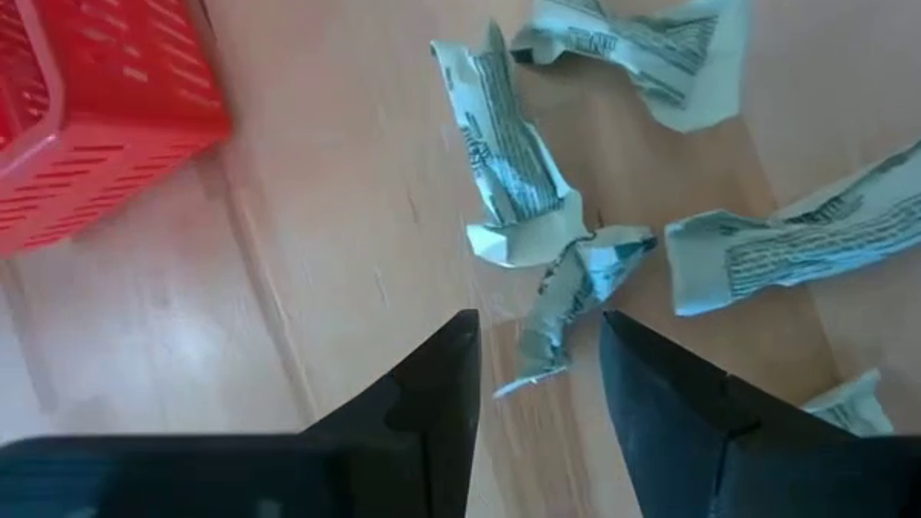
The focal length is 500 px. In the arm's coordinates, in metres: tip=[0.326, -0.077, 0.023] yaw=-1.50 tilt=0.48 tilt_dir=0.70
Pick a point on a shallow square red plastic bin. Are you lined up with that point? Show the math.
Shallow square red plastic bin: at (111, 100)
Where the gripper would land: (548, 328)
Gap right in the picture ≈ -0.089 m
Gap up in the picture ≈ 0.050 m
Picture right, in the arm's axes = (cos(yaw), sin(yaw)) = (cos(-1.50), sin(-1.50)) = (0.071, -0.997)
Picture up, in the arm's axes = (-sin(yaw), cos(yaw)) = (0.997, 0.071)
Move = gap right × picture right + gap up × picture up = -0.089 × (0.071, -0.997) + 0.050 × (0.997, 0.071) = (0.044, 0.092) m
Goal = tip + move = (0.326, -0.077) + (0.044, 0.092) = (0.370, 0.015) m
Length of the move = √(0.044² + 0.092²) = 0.102 m
Lined up (within 0.02 m)? 0.102 ≥ 0.02, so no
